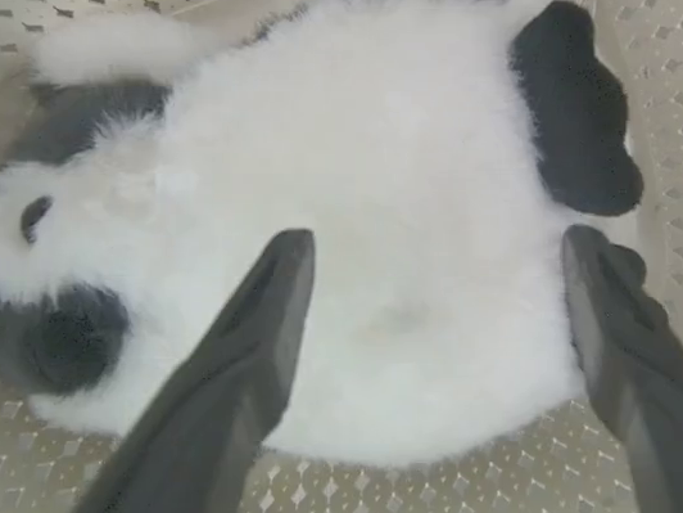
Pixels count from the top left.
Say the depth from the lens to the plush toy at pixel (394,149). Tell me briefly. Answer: Maybe 6.2 in.
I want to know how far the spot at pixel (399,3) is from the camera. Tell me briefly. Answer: Roughly 6.4 in.
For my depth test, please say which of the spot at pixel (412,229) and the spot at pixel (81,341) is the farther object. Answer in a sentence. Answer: The spot at pixel (81,341) is further.
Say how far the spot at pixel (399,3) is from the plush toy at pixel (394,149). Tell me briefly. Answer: About 1.6 in.
